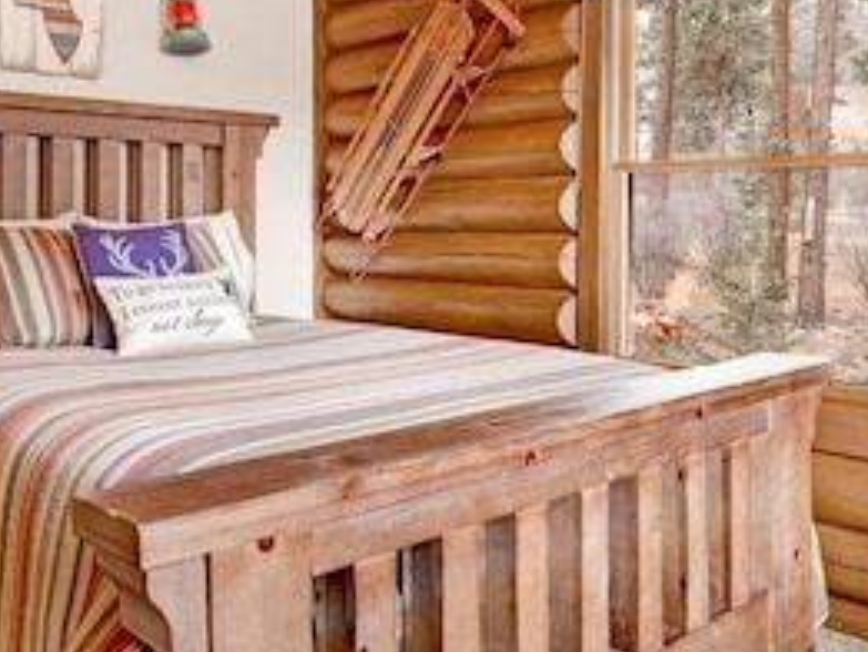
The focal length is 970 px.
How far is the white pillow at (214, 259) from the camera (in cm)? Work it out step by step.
Edge pixels: (206, 214), (251, 319)
True span ~ 39.9 cm
Span in the image = sqrt((251 - 206)**2 + (319 - 214)**2) = 114 px
Depth = focal length * true span / span in the image = 970 * 39.9 / 114 = 339.5 cm
